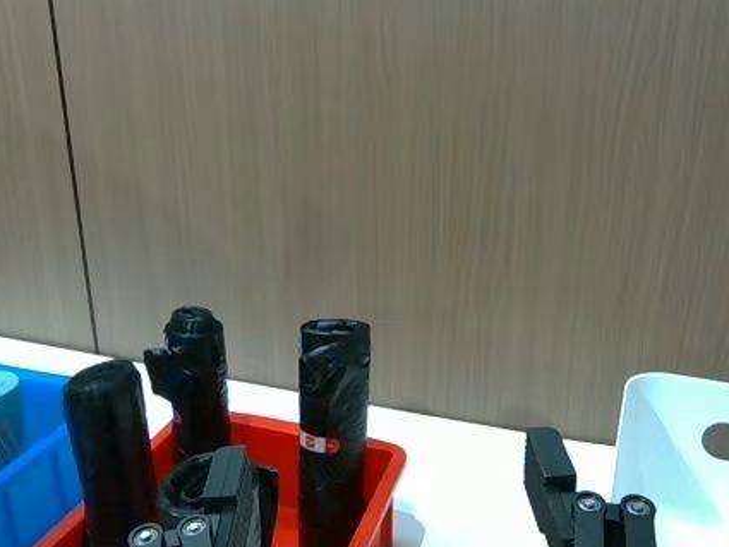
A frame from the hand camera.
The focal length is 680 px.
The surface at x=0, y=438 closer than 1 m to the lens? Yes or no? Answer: yes
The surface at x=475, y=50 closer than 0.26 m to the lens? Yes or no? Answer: no
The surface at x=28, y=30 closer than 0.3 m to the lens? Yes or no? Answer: no
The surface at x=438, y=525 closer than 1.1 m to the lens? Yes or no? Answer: yes
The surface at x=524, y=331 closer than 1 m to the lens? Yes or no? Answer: yes
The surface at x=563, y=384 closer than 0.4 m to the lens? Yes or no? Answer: no
